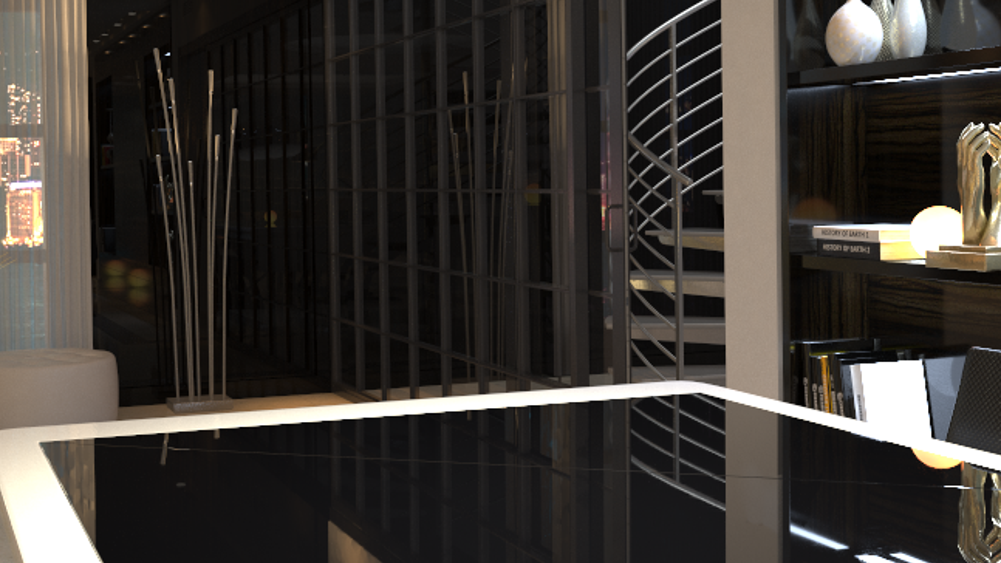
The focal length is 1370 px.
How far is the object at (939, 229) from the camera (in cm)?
311.7
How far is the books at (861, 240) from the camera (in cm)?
332.5
